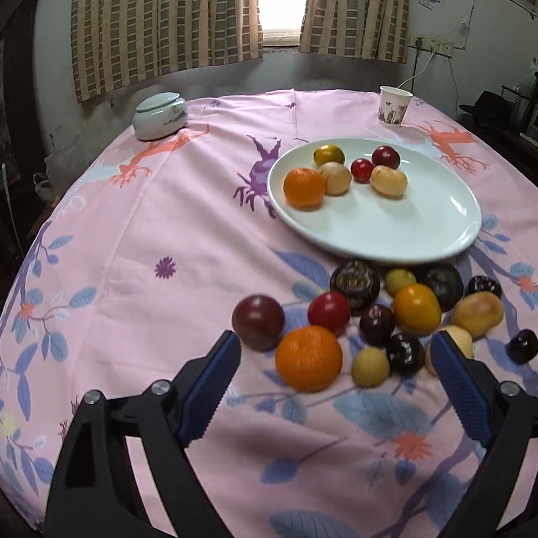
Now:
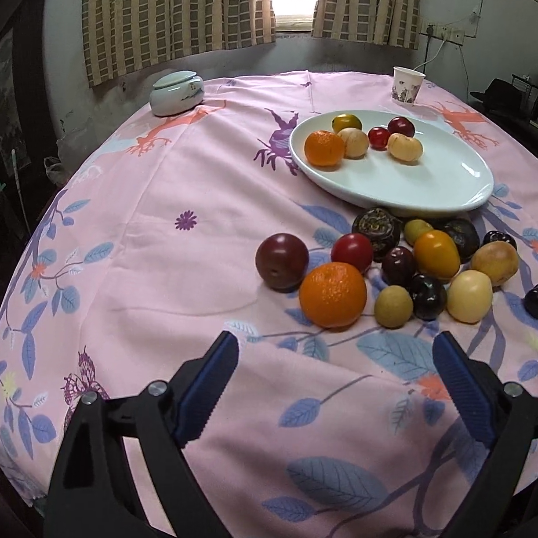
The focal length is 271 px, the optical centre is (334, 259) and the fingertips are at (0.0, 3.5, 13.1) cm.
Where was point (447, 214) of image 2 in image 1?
[430, 261]
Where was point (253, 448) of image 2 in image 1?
[237, 502]
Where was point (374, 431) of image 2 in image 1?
[349, 487]
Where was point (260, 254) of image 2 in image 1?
[236, 316]
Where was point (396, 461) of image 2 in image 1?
[369, 514]
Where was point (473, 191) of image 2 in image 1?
[459, 231]
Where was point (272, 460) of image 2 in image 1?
[255, 513]
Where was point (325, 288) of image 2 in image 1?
[300, 357]
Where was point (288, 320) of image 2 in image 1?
[266, 381]
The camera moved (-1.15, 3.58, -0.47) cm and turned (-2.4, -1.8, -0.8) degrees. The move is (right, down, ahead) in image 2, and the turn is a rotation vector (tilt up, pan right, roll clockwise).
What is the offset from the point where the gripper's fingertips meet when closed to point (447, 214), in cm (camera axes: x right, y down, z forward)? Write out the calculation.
Same point in image 1: (430, 261)
Lens distortion: too large to triangulate
Depth by eye: about 23.4 cm
Right of the camera: about 10.5 cm
Down from the camera: about -4.2 cm
From the fingertips = (right, down, depth) - fingertips = (10.5, -4.2, 23.4) - (0.0, 3.5, 13.1) = (10.5, -7.7, 10.3) cm
Between the fingers? no
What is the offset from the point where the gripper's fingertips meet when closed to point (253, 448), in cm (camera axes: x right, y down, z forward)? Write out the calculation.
Same point in image 1: (237, 502)
Lens distortion: too large to triangulate
Depth by eye: about 11.6 cm
Right of the camera: about -4.4 cm
Down from the camera: about 10.3 cm
From the fingertips = (right, down, depth) - fingertips = (-4.4, 10.3, 11.6) - (0.0, 3.5, 13.1) = (-4.4, 6.8, -1.5) cm
Between the fingers? no
